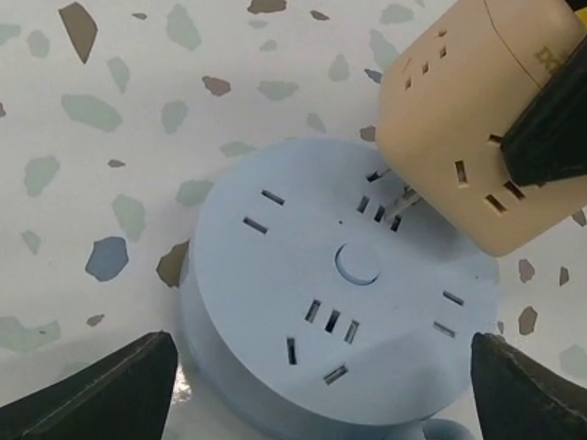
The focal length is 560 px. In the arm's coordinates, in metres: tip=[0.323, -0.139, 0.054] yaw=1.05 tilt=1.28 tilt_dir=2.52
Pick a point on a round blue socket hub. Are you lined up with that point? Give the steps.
Round blue socket hub: pixel (332, 313)
Spot straight below the gripper: (315, 350)
Offset right in the picture ≈ 0.005 m
Offset up in the picture ≈ 0.011 m
Picture right, in the arm's axes = (cos(yaw), sin(yaw)) = (cos(1.05), sin(1.05)) = (0.498, 0.867)
Picture up, in the arm's axes = (-sin(yaw), cos(yaw)) = (-0.867, 0.498)
Move = offset right × picture right + offset up × picture up = 0.005 × (0.498, 0.867) + 0.011 × (-0.867, 0.498) = (-0.007, 0.010) m
Target = tip + move = (0.323, -0.139) + (-0.007, 0.010) = (0.316, -0.129) m
Distance to move = √((-0.007)² + 0.010²) = 0.012 m
Lined up (within 0.02 m)? 0.012 < 0.02, so yes
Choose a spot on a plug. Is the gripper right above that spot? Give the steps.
Plug: pixel (456, 90)
Spot straight below the gripper: (315, 350)
Offset right in the picture ≈ 0.020 m
Offset up in the picture ≈ 0.054 m
Picture right, in the arm's axes = (cos(yaw), sin(yaw)) = (cos(1.05), sin(1.05)) = (0.498, 0.867)
Picture up, in the arm's axes = (-sin(yaw), cos(yaw)) = (-0.867, 0.498)
Move = offset right × picture right + offset up × picture up = 0.020 × (0.498, 0.867) + 0.054 × (-0.867, 0.498) = (-0.037, 0.044) m
Target = tip + move = (0.323, -0.139) + (-0.037, 0.044) = (0.286, -0.095) m
Distance to move = √((-0.037)² + 0.044²) = 0.057 m
Lined up (within 0.02 m)? 0.057 ≥ 0.02, so no
